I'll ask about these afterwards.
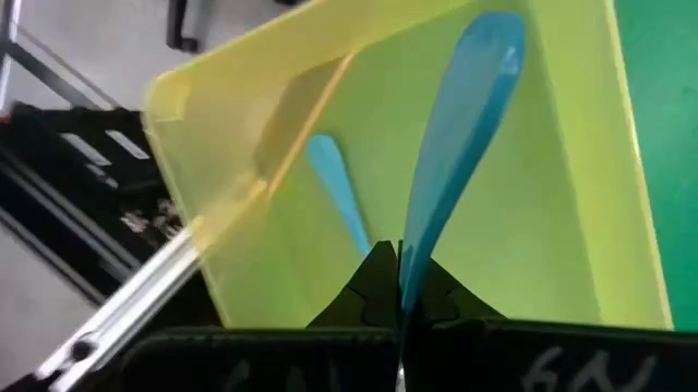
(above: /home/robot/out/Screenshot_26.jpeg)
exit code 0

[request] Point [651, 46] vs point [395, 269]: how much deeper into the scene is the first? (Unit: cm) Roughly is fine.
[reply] 7 centimeters
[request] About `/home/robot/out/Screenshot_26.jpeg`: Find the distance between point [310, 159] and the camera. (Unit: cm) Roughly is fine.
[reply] 22 centimeters
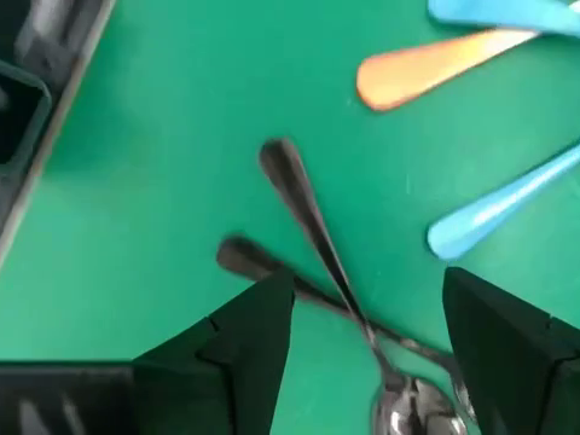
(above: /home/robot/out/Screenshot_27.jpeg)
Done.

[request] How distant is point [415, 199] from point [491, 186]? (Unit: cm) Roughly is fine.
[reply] 3 centimeters
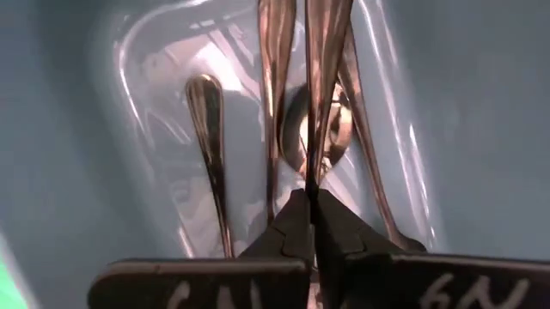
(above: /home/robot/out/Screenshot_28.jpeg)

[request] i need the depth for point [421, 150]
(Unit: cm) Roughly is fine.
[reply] 17 centimeters
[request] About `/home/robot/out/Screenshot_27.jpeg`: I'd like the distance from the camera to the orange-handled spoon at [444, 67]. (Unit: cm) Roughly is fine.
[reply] 16 centimeters
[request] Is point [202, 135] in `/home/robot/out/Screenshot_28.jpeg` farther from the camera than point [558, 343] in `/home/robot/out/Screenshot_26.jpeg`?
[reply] Yes
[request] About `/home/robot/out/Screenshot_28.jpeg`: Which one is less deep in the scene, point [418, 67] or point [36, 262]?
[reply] Point [36, 262]
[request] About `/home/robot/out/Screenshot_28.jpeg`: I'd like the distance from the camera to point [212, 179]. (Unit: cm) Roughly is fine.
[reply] 16 centimeters
